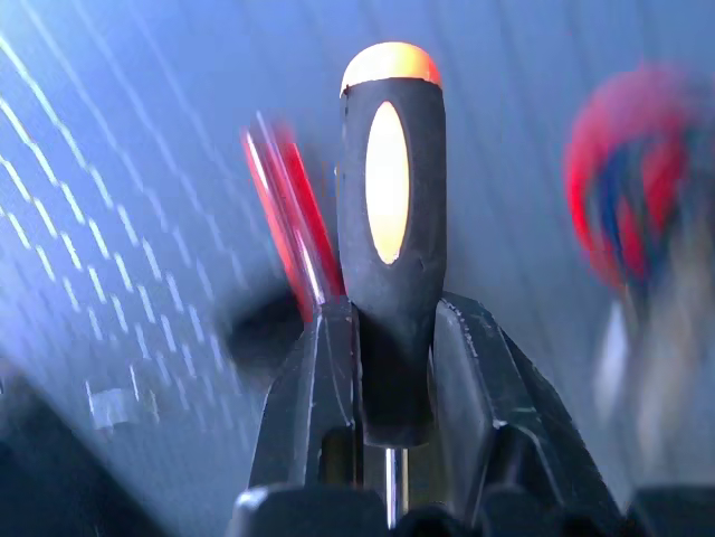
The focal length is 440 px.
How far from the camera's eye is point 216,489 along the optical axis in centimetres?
30.8

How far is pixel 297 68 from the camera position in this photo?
0.632ft

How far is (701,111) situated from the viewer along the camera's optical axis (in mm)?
175

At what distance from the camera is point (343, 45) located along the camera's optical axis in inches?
7.35

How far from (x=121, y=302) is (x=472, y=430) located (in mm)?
244

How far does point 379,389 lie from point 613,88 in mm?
162

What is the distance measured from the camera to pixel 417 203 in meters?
0.088

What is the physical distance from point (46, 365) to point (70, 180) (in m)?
0.134

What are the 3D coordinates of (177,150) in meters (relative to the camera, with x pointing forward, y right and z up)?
(0.213, -0.087, 0.059)

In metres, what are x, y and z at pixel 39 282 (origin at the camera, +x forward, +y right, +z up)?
(0.261, -0.189, -0.007)

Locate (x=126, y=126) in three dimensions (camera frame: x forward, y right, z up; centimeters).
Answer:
(21.3, -11.2, 7.0)

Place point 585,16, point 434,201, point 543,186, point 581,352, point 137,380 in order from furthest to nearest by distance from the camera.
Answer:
point 137,380, point 581,352, point 543,186, point 585,16, point 434,201

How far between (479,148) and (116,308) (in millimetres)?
220

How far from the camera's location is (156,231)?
232 millimetres

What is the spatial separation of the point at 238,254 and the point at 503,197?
0.134 metres

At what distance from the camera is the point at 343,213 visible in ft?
0.310

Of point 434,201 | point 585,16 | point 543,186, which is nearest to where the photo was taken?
point 434,201

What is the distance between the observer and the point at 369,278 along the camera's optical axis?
9.1 cm

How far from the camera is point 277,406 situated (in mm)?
70

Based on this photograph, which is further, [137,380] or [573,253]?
[137,380]

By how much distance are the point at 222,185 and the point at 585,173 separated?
0.552ft

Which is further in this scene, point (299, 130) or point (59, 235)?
point (59, 235)
